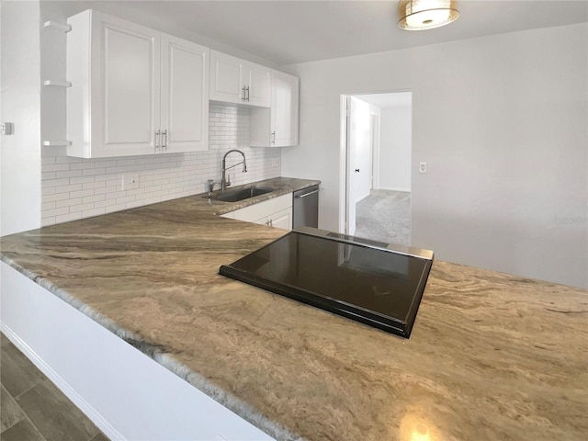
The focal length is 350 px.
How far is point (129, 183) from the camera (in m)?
2.664
